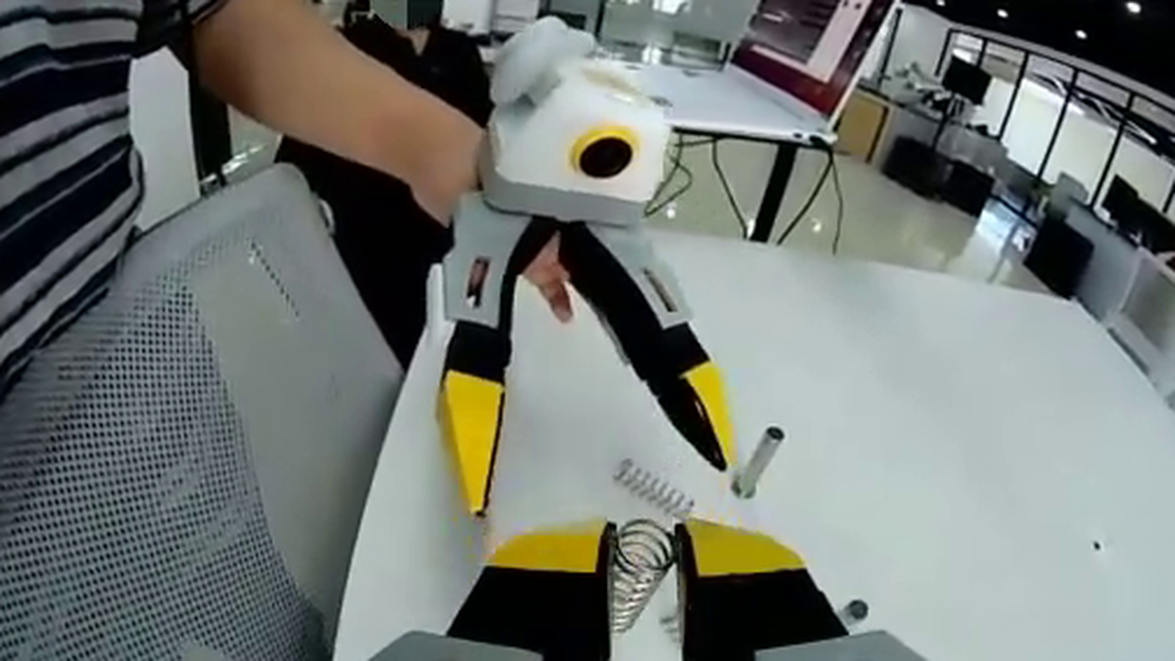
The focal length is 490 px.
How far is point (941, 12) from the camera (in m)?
3.978
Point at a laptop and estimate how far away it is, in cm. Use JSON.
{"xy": [785, 82], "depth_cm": 65.4}
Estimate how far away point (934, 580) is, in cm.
26.4
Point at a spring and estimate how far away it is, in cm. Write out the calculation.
Location: (641, 482)
Opposite edges: (617, 468), (691, 512)
Size in pixels = √((691 - 617)² + (512 - 468)²) = 86 px
Real size ≈ 5.6 cm
Distance from the camera = focal length · real size / size in pixels = 490 · 5.6 / 86 = 31.9 cm
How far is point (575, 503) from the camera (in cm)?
28.2
